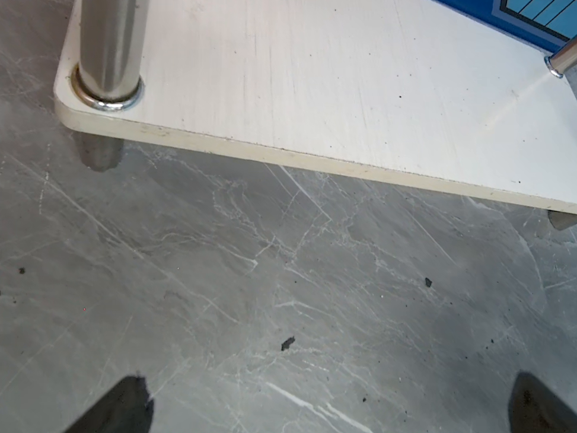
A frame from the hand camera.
| the point at (63, 357) z distance from camera | 21 cm |
| depth at the point at (412, 47) | 32 cm |
| the point at (483, 177) range from camera | 30 cm |
| more distant: the point at (235, 408) or the point at (517, 356) | The point at (517, 356) |
| the point at (143, 319) depth from viewpoint | 23 cm |
